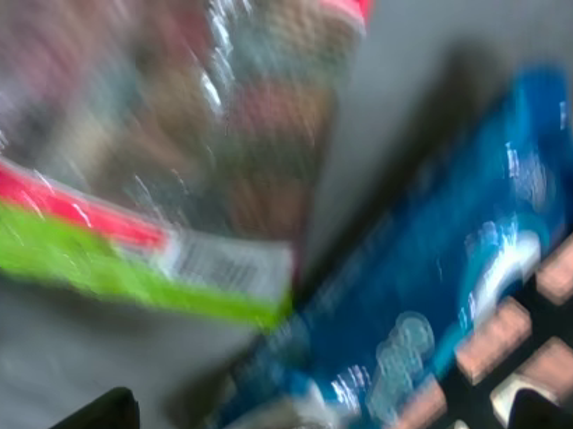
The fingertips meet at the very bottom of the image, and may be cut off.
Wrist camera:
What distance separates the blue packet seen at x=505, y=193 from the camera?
114 millimeters
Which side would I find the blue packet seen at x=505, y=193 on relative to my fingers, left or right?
Right
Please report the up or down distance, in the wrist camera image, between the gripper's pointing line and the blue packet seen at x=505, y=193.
Up: 35 millimeters
